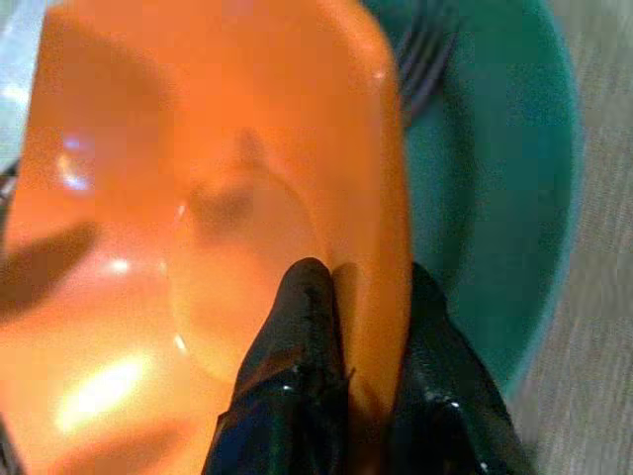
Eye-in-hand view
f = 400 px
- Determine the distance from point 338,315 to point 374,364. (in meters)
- ~0.013 meters
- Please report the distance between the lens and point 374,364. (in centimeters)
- ~6.3 centimeters
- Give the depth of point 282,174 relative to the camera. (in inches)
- ~4.8 inches
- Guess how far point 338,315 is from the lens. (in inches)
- ~2.9 inches
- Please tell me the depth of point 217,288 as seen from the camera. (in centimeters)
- ~14.5 centimeters
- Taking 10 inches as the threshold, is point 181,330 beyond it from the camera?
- No
